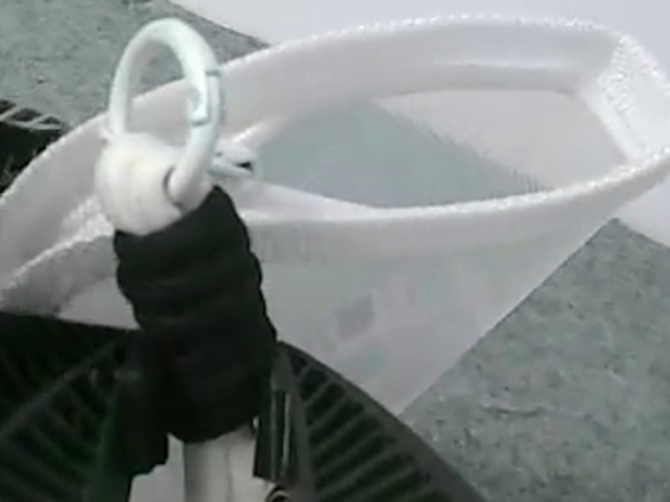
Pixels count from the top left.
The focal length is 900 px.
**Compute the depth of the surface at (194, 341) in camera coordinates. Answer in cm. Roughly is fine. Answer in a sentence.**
From the lens, the surface at (194, 341) is about 12 cm away.

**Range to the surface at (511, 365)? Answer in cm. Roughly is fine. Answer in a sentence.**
The depth of the surface at (511, 365) is 42 cm.

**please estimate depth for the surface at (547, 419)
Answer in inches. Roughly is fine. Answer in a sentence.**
The surface at (547, 419) sits 16 in from the camera.

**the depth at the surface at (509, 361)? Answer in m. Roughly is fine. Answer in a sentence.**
The range from the camera to the surface at (509, 361) is 0.42 m.

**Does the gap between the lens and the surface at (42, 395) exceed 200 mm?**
nope

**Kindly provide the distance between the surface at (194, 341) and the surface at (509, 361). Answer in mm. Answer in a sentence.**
The surface at (194, 341) and the surface at (509, 361) are 317 mm apart.

